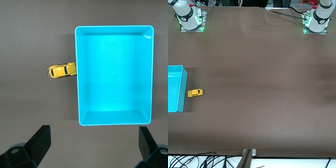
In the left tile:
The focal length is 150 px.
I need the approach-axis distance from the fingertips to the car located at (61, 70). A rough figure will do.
Something like 15in.

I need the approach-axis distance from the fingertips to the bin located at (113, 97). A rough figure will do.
Something like 16in.

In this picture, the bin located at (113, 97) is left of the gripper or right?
I'm going with right.

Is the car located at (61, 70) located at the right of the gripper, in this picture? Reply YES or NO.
NO

